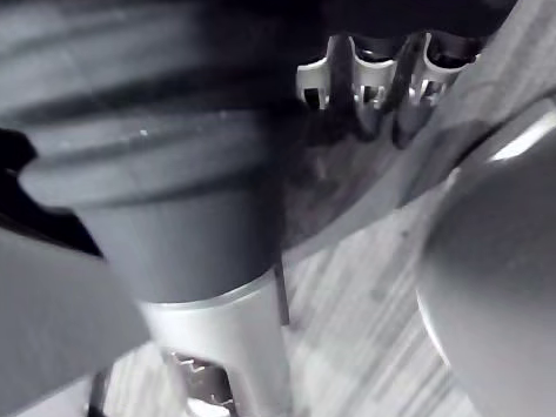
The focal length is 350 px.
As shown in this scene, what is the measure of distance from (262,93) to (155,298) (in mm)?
43

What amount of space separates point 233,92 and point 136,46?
0.046 feet

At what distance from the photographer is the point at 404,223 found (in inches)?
22.76

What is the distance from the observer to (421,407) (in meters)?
0.62

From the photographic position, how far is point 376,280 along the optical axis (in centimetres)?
62.7

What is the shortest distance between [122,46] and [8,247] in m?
0.10

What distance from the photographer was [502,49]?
46.4 cm

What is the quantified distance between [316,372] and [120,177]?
77.3 centimetres

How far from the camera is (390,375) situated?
2.104 ft

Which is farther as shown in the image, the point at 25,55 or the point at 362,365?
the point at 362,365

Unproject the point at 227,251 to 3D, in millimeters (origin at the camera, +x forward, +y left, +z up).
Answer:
(66, 9, -8)

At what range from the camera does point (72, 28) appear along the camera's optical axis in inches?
1.90

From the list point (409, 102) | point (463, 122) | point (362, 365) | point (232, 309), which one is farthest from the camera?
point (362, 365)

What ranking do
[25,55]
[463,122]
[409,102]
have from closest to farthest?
[25,55]
[409,102]
[463,122]

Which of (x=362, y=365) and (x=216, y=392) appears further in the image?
(x=362, y=365)

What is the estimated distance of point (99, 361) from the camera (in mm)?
160

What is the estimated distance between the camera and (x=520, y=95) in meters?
0.46

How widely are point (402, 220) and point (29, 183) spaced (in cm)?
57.5

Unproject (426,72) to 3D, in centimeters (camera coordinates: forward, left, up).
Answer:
(14.3, -6.1, 5.6)

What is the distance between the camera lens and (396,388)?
0.64 meters

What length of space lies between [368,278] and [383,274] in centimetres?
3.2

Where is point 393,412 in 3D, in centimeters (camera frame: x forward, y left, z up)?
(65.3, -21.5, -38.1)
